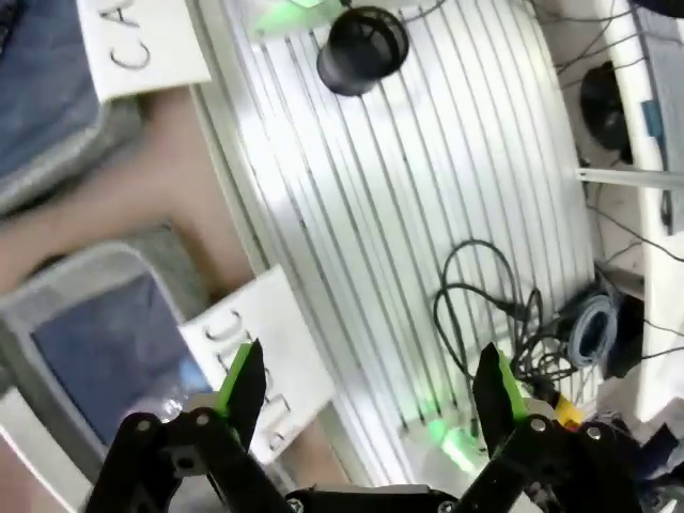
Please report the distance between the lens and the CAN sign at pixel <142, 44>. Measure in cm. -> 20.9 cm
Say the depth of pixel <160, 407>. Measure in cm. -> 33.5 cm
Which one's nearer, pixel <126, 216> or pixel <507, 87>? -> pixel <126, 216>
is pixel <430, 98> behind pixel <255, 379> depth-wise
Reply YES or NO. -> YES
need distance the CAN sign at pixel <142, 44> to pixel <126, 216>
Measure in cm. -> 14.7 cm
